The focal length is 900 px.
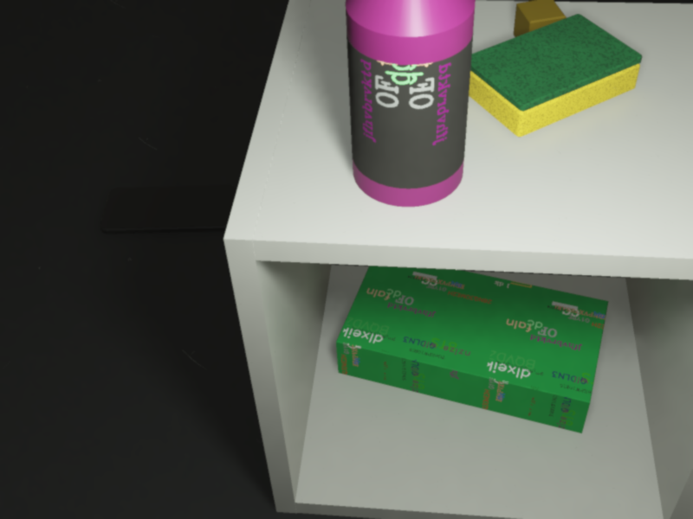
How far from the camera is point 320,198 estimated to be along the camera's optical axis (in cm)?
55.3

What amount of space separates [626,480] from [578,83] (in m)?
0.358

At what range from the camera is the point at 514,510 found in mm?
741

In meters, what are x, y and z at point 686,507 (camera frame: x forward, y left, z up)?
(0.697, -0.264, -0.193)

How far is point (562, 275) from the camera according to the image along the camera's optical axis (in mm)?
921

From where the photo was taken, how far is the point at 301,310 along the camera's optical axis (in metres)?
0.739

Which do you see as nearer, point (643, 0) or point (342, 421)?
point (342, 421)

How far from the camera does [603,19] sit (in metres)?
0.682

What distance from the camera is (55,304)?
944mm

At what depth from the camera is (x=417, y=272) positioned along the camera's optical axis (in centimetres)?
86.6

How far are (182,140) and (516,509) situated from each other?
0.631 m

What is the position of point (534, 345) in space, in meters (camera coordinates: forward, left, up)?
(0.799, -0.168, -0.077)

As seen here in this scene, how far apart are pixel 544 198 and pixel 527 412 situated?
303mm

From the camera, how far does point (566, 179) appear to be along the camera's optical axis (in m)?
0.557

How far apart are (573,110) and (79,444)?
529 mm

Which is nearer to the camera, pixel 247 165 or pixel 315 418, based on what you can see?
pixel 247 165

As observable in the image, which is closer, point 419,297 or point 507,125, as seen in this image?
point 507,125

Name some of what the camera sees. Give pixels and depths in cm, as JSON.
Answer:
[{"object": "box", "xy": [476, 342], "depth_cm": 80.4}, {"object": "sponge", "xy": [552, 73], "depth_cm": 58.8}]
